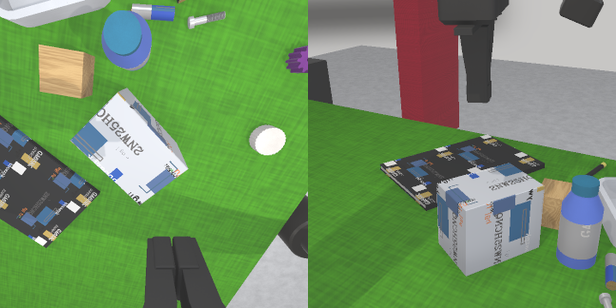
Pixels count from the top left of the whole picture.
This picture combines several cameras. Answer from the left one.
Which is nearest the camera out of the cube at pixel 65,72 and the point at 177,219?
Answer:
the cube at pixel 65,72
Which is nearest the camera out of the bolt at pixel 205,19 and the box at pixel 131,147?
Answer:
the box
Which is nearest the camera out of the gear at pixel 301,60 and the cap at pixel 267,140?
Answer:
the gear
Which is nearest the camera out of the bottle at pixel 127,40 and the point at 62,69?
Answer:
the bottle at pixel 127,40
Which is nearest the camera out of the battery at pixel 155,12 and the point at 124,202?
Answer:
the battery at pixel 155,12
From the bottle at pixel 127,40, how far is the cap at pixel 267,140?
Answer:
23.1 centimetres
